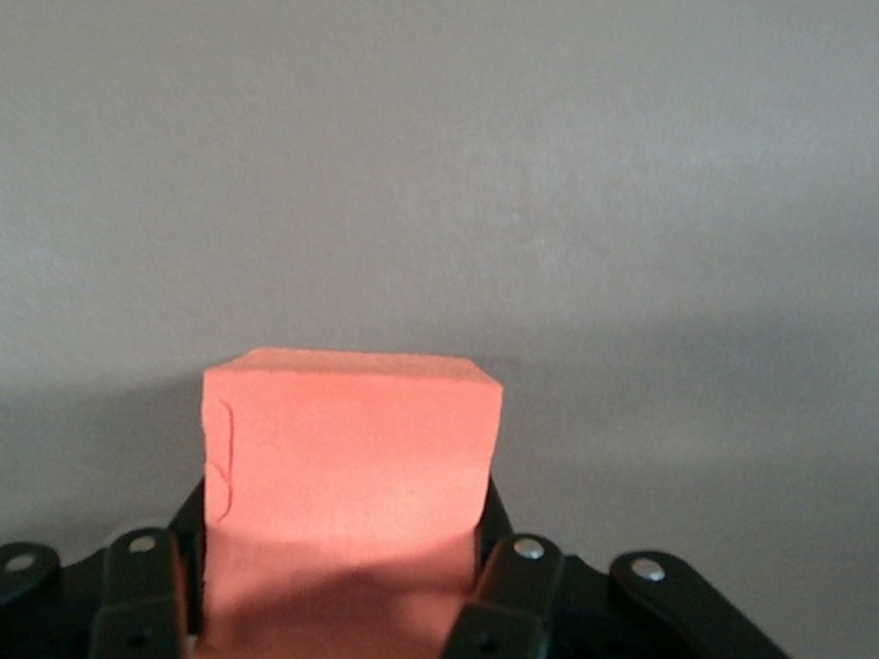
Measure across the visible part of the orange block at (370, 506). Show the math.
Actual span ≈ 5.5 cm
Opposite edges: (206, 502), (480, 509)
Span in pixels = √((480 - 206)² + (509 - 502)²) = 274 px
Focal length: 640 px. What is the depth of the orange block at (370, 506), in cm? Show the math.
Depth = focal length × actual span / span in pixels = 640 × 5.5 / 274 = 12.8 cm
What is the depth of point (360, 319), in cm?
19.3
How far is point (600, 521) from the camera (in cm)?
19.5
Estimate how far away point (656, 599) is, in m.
0.100
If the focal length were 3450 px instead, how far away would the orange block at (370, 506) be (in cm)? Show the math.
Depth = focal length × actual span / span in pixels = 3450 × 5.5 / 274 = 69.3 cm
